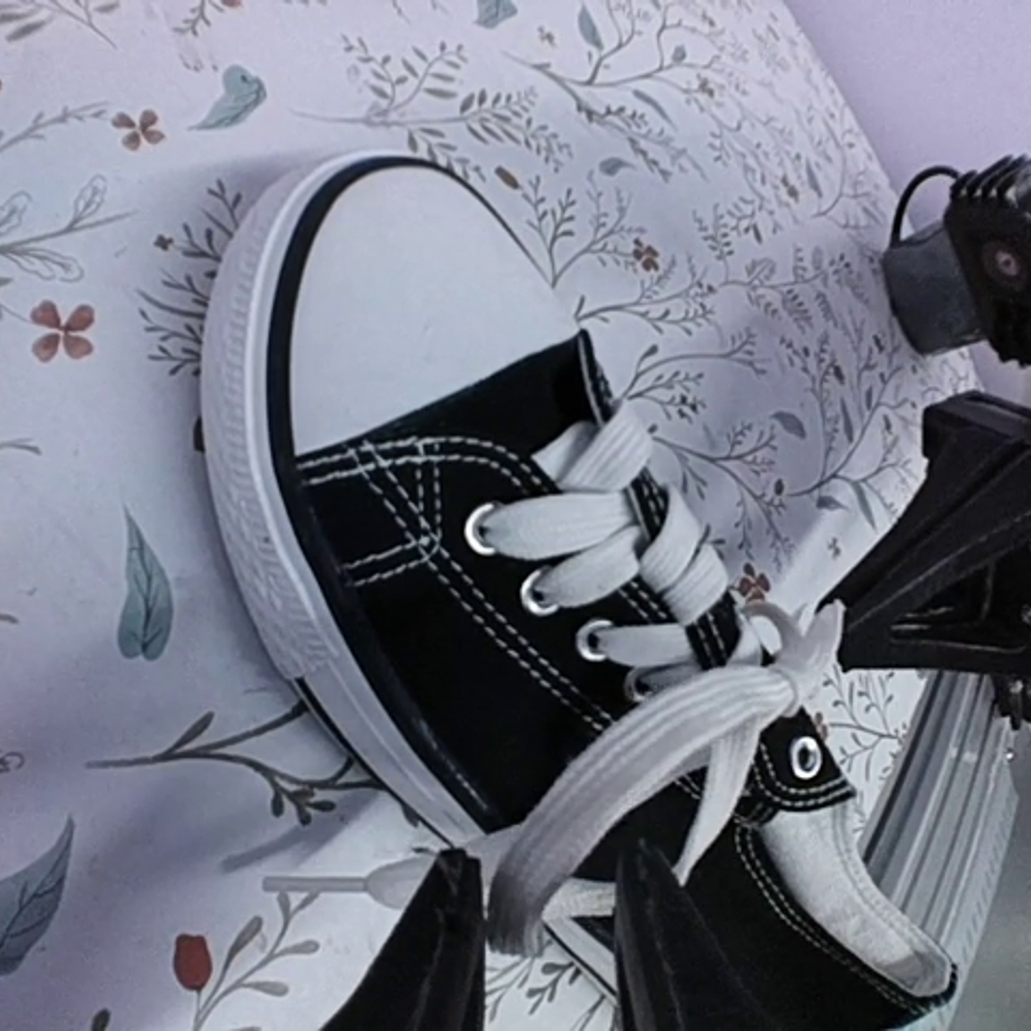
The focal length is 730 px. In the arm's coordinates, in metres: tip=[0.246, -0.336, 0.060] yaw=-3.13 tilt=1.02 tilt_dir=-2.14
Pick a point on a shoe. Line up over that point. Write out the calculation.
Shoe: at (475, 581)
Where the gripper would land: (362, 836)
Error right in the picture ≈ 0.003 m
Error up in the picture ≈ 0.048 m
Picture right, in the arm's axes = (cos(yaw), sin(yaw)) = (cos(-3.13), sin(-3.13)) = (-1.000, -0.012)
Picture up, in the arm's axes = (-sin(yaw), cos(yaw)) = (0.012, -1.000)
Move = error right * picture right + error up * picture up = 0.003 * (-1.000, -0.012) + 0.048 * (0.012, -1.000) = (-0.002, -0.048) m
New position = tip + move = (0.246, -0.336) + (-0.002, -0.048) = (0.244, -0.384) m
Distance to move = sqrt((-0.002)^2 + (-0.048)^2) = 0.048 m
Lined up to begin with (within 0.02 m)? 0.048 >= 0.02, so no
